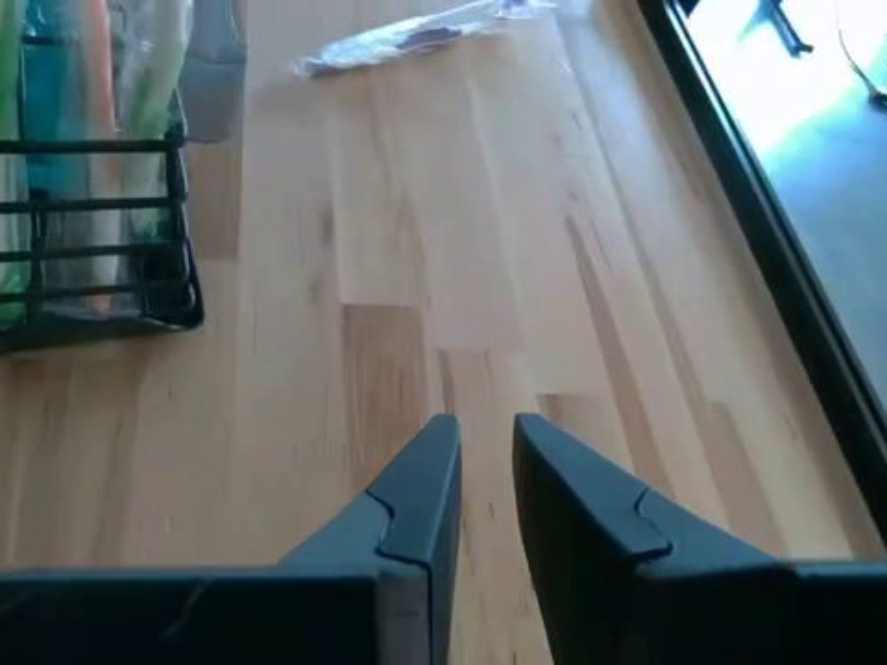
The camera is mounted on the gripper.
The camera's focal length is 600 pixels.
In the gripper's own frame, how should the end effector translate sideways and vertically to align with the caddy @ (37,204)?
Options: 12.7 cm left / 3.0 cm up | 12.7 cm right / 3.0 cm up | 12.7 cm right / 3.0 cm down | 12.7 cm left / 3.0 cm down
12.7 cm left / 3.0 cm up
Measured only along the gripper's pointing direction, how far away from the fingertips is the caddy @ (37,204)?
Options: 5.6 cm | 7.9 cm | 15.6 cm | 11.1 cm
7.9 cm
